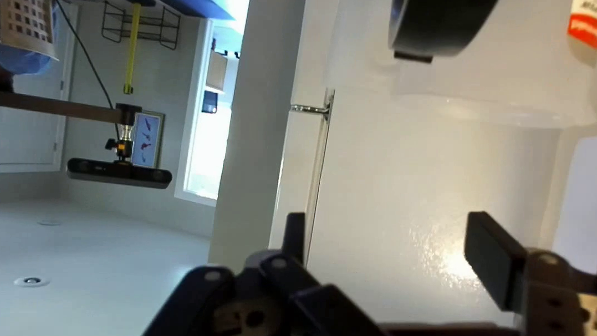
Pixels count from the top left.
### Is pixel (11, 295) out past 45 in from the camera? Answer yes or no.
Yes.

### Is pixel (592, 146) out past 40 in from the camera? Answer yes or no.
No.

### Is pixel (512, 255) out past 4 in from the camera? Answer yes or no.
Yes.

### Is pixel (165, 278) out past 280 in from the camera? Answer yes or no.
No.

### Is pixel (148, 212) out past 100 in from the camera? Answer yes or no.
Yes.

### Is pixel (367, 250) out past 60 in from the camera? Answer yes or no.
No.

